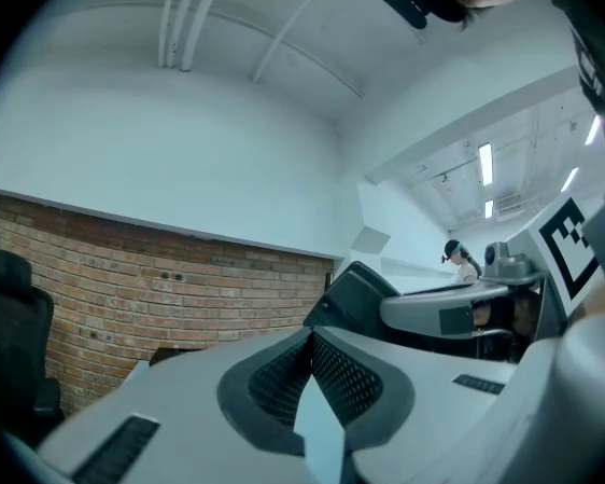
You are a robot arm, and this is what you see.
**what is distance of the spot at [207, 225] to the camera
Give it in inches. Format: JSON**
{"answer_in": 28.5}

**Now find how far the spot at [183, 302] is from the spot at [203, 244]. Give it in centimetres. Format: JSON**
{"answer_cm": 31.6}

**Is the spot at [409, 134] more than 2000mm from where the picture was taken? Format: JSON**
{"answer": false}

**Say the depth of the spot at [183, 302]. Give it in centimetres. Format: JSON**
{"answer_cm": 67.5}

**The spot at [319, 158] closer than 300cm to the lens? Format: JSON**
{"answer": true}

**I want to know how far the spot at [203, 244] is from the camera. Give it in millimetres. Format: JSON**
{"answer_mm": 808}

